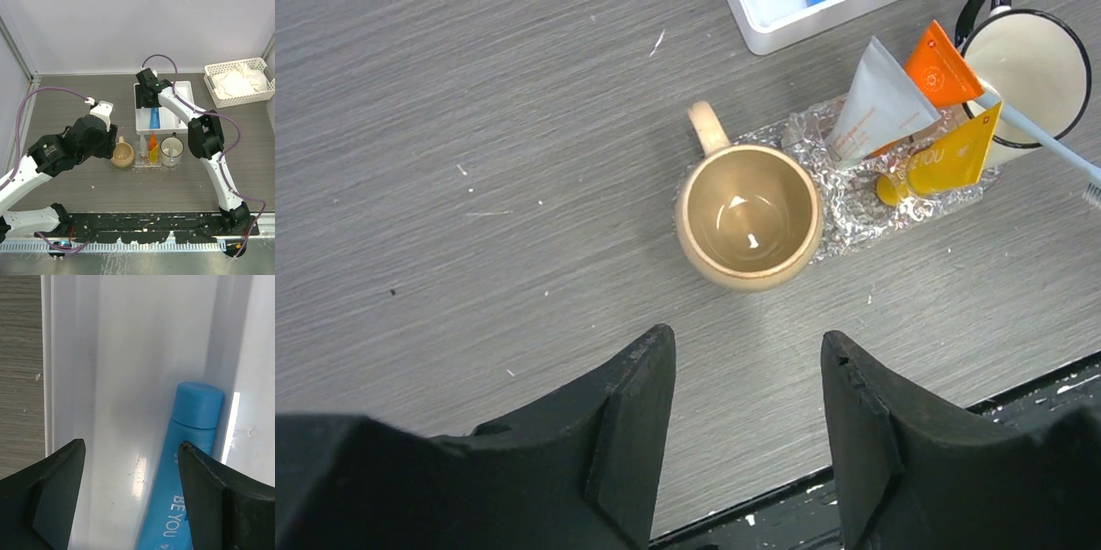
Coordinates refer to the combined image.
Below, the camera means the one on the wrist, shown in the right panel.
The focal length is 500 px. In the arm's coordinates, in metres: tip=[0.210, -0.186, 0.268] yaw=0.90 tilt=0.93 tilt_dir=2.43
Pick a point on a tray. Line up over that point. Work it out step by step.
Tray: pixel (838, 227)
Going straight down, the gripper lands at: (731, 317)
Error right in the picture ≈ 0.068 m
Error up in the picture ≈ 0.060 m
Picture right, in the arm's axes = (cos(yaw), sin(yaw)) = (cos(0.90), sin(0.90)) = (0.622, 0.783)
Picture up, in the arm's axes = (-sin(yaw), cos(yaw)) = (-0.783, 0.622)
Move = error right × picture right + error up × picture up = 0.068 × (0.622, 0.783) + 0.060 × (-0.783, 0.622) = (-0.005, 0.091) m
New position = tip + move = (0.210, -0.186) + (-0.005, 0.091) = (0.205, -0.095) m
Distance to move = √((-0.005)² + 0.091²) = 0.091 m
Lined up before the move (within 0.02 m)? 0.091 ≥ 0.02, so no
